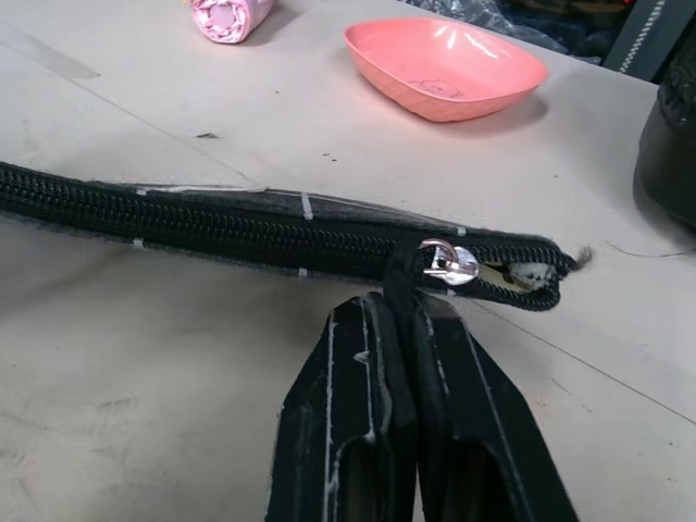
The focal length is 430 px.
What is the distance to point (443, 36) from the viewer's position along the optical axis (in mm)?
362

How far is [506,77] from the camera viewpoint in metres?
0.331

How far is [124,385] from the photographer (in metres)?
0.149

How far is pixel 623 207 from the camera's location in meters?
0.262

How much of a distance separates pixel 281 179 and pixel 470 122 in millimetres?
160

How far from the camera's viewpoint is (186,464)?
0.440 ft

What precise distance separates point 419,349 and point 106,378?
0.129 metres

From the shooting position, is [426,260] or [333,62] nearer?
[426,260]

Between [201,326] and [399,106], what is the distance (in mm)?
233

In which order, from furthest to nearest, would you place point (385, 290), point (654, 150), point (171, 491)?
point (654, 150) → point (171, 491) → point (385, 290)

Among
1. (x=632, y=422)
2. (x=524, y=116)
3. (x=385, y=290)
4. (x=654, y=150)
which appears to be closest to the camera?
(x=385, y=290)

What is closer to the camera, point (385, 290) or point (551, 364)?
point (385, 290)

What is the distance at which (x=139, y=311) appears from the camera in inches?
6.68

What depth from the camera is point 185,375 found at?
0.505 ft

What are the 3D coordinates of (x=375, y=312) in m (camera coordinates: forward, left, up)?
(0.082, -0.006, -0.009)

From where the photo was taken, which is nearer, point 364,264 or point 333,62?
point 364,264

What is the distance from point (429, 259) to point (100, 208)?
0.068 m

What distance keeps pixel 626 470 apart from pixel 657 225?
0.549ft

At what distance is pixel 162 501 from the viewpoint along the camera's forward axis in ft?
0.414

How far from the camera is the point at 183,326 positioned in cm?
16.7

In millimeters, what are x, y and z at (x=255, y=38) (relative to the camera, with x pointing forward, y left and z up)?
(372, 79, 199)

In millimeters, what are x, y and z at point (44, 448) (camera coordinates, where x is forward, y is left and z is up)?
(132, 94, -58)

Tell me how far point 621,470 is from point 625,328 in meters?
0.069
